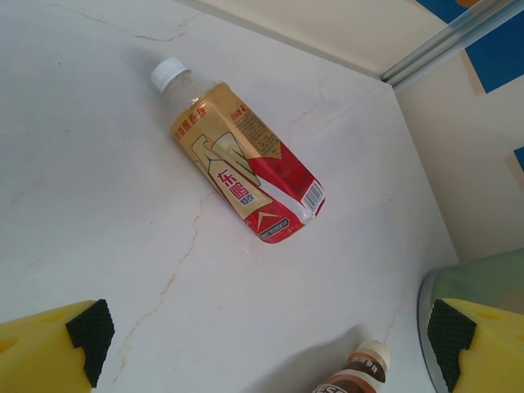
1. Would a move to the left bring the gripper in line with the label at pixel x=241, y=155? Return a boolean.
true
2. What's the straight-line gap from fingertip to the brown bottle at pixel x=363, y=376? (Unit: m) No need to be exact.
0.24 metres
3. Still short of the label at pixel x=241, y=155 after the jaws advance 0.09 metres straight ahead? Return a boolean.
true
